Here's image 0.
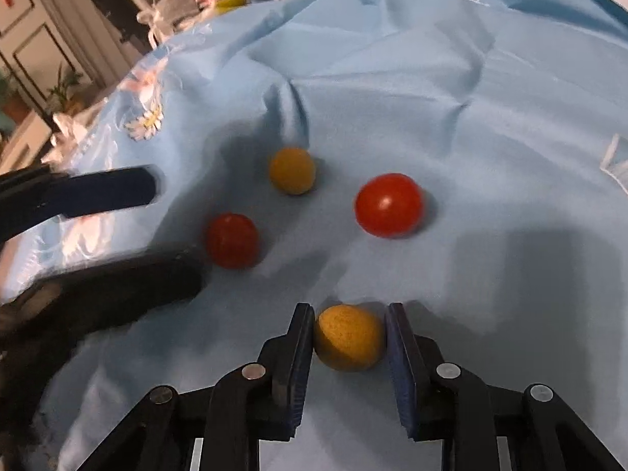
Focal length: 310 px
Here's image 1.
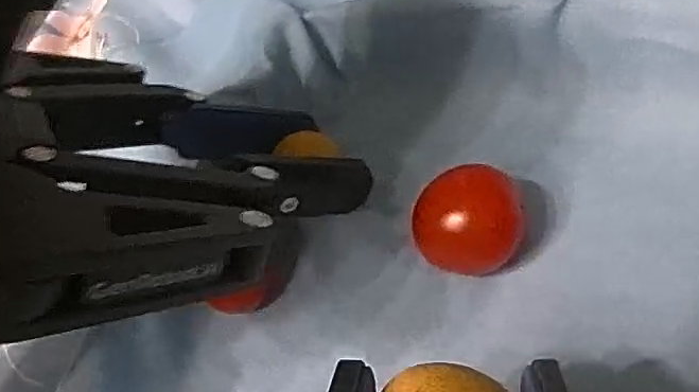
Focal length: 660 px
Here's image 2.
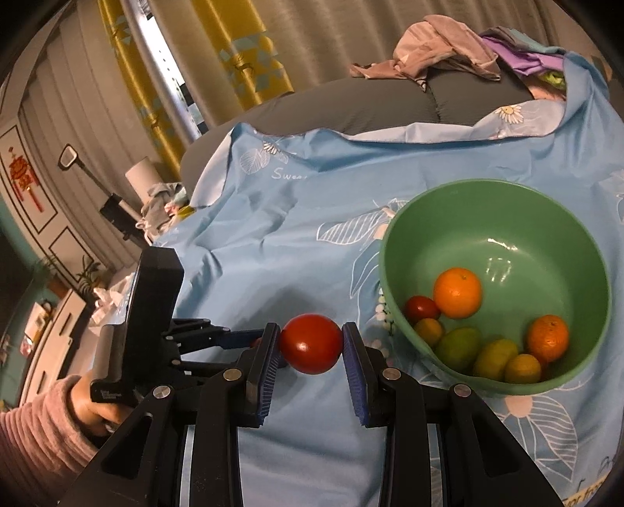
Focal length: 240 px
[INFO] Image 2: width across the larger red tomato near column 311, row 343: 31 mm.
